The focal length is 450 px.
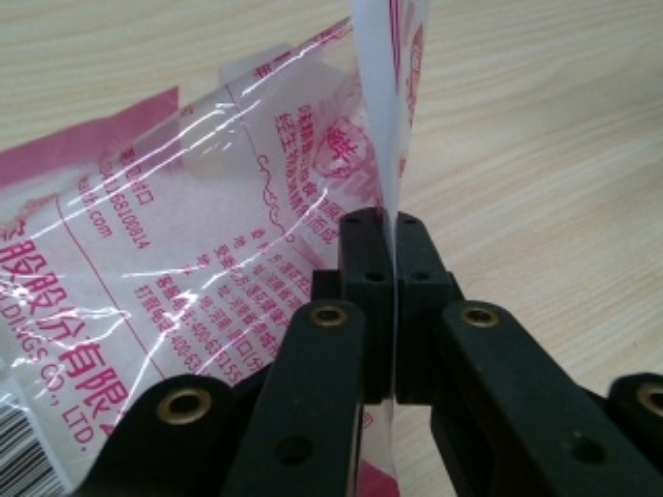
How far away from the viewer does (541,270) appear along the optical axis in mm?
172

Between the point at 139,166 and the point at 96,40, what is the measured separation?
0.08m

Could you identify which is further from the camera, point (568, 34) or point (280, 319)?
point (568, 34)

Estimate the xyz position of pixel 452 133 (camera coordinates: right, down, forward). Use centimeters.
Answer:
(5.6, -5.3, 20.4)

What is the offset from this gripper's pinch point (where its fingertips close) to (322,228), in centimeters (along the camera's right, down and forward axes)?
(-1.7, -0.9, 5.5)

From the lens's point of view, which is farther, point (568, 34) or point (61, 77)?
point (568, 34)

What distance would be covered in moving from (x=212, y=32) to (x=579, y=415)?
222mm

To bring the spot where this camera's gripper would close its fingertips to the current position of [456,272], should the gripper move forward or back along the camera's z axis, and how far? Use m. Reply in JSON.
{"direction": "forward", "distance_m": 0.055}

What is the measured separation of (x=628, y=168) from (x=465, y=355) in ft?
0.65

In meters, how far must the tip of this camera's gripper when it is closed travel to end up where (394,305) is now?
0.03

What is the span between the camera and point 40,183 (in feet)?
0.53

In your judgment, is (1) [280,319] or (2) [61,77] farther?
(2) [61,77]

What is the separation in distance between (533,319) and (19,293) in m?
0.17

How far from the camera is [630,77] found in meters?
0.25

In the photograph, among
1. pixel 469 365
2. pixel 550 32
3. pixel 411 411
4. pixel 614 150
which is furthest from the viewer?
pixel 550 32

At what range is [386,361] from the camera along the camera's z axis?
8.4cm

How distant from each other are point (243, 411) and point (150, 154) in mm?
135

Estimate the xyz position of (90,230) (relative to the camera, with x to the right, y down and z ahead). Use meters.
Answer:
(-0.080, -0.006, 0.152)

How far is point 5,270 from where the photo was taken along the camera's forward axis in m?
0.14

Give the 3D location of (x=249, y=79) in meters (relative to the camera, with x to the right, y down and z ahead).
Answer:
(-0.036, -0.074, 0.199)

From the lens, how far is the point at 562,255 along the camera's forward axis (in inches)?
6.96

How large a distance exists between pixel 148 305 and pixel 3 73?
0.400 ft

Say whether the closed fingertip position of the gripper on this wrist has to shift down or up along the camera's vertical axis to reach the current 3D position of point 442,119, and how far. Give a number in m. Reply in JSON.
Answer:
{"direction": "up", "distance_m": 0.062}

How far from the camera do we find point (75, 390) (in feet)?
0.42

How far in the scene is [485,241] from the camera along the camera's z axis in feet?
0.57

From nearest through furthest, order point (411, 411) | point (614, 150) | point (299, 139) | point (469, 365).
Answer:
point (469, 365) < point (411, 411) < point (299, 139) < point (614, 150)

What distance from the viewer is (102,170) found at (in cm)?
16.6
